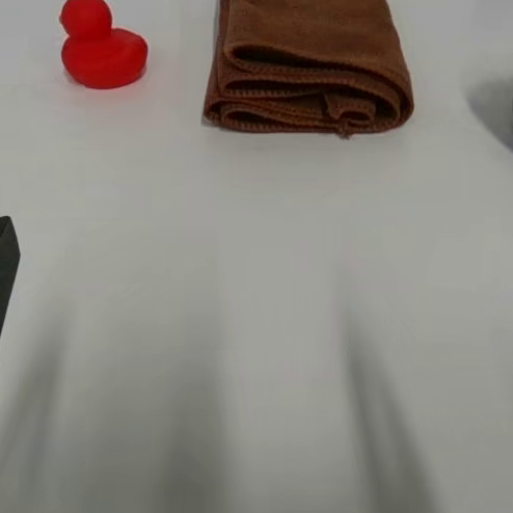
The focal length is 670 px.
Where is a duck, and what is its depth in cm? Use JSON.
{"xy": [103, 44], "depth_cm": 35.7}
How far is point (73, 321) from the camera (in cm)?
24.0
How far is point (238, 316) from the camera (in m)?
0.241
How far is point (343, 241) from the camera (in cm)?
26.9
